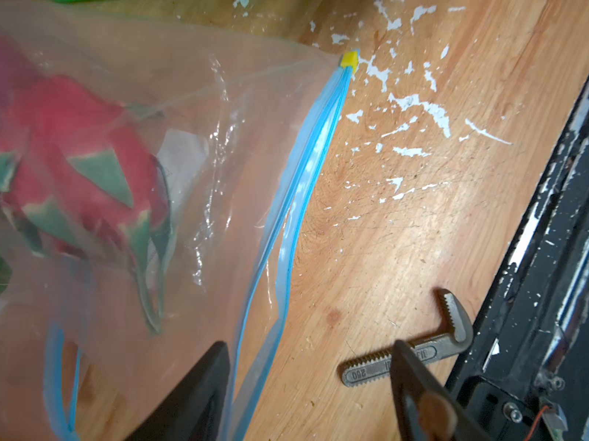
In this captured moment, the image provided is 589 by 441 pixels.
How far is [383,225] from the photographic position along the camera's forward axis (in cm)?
23.5

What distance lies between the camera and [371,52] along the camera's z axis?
24.5 cm

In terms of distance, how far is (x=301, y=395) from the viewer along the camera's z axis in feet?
0.753

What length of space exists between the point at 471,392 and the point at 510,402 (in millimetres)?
32

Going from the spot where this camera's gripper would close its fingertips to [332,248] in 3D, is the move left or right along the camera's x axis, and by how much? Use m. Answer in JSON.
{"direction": "right", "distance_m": 0.032}

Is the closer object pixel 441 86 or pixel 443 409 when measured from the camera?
pixel 443 409

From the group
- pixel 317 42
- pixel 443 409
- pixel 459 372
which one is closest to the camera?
pixel 443 409

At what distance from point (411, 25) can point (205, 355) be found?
32.0 cm

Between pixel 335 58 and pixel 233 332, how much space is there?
269 millimetres

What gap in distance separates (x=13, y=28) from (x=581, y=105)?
585 mm

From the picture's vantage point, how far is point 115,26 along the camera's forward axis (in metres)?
0.258

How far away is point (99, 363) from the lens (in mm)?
237

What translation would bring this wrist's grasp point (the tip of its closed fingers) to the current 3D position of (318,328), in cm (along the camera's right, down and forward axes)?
(1.8, 4.6, 13.6)

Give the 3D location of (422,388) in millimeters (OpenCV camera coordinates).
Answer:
(37, 45, 70)

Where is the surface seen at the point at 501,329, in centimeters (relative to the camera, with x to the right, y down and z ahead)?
(19.6, 9.6, 22.6)

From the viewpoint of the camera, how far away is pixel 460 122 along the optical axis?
238mm

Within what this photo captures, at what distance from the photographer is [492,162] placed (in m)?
0.234

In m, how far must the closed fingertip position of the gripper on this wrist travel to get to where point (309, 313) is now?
0.141

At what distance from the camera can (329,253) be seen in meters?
0.236

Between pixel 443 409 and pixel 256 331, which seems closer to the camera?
pixel 443 409

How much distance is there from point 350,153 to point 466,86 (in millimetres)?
136

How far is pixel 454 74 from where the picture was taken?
241 millimetres

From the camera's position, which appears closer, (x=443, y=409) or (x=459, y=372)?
(x=443, y=409)

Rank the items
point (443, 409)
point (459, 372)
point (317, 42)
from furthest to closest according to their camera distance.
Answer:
point (317, 42) → point (459, 372) → point (443, 409)

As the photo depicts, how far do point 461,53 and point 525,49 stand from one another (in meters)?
0.068

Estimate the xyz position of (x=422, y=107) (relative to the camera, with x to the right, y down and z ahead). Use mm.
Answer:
(129, -107, 240)

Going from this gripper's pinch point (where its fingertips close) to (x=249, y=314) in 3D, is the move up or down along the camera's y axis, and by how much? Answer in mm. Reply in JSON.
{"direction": "down", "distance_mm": 34}
